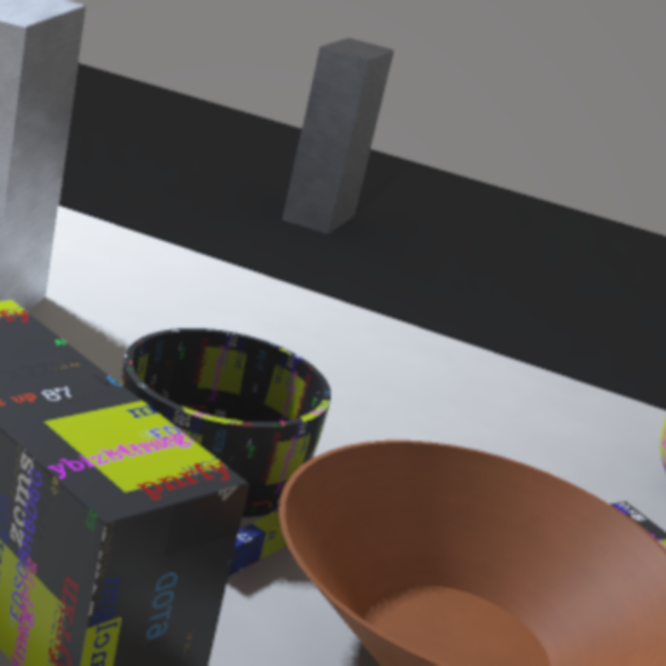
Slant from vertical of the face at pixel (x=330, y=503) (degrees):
43°
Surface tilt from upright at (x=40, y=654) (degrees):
0°
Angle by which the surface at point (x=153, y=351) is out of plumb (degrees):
1°
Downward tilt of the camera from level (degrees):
23°
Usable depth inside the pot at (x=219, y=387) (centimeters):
6 cm
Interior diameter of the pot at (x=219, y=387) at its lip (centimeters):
11 cm
